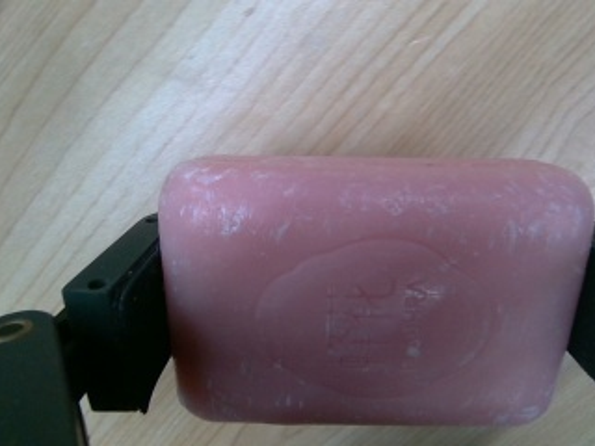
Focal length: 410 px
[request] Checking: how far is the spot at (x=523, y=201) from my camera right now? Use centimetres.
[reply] ~6.6 centimetres
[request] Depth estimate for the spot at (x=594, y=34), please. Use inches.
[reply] ~4.0 inches
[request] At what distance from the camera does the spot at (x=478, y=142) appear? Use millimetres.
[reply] ~111 millimetres
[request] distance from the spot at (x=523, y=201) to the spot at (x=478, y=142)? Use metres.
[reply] ~0.050 metres
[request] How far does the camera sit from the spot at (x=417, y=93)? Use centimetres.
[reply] ~10.9 centimetres
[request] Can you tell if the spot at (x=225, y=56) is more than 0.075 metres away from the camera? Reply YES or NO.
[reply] YES
